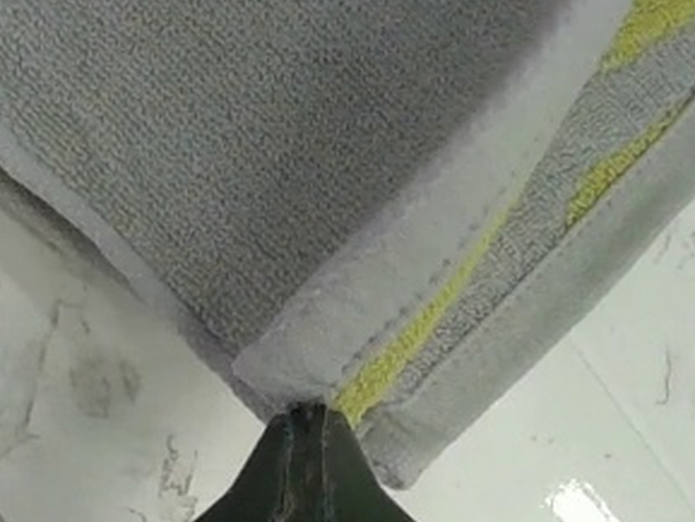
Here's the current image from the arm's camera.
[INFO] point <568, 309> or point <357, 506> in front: point <357, 506>
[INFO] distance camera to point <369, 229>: 15.8 centimetres
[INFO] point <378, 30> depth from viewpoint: 17.3 centimetres
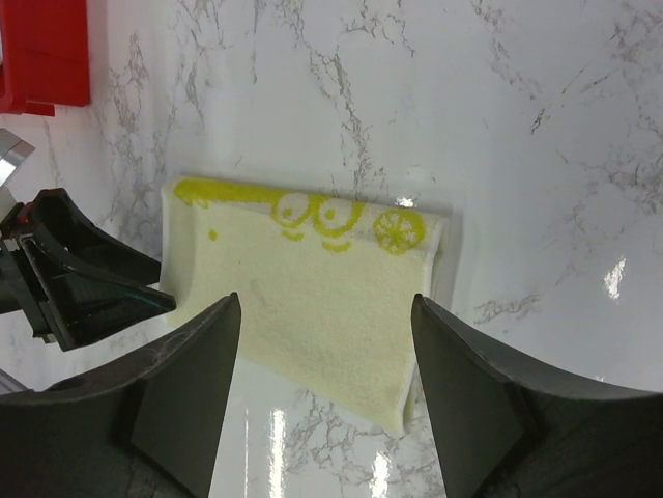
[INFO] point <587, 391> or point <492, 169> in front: point <587, 391>
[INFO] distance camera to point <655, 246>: 19.8 centimetres
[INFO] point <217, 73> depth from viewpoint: 33.2 centimetres
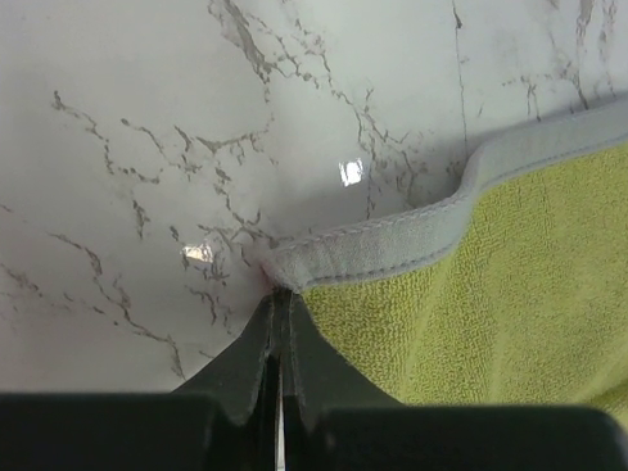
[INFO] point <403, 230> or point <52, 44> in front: point <52, 44>
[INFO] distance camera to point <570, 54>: 20.6 centimetres
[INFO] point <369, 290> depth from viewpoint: 15.3 centimetres
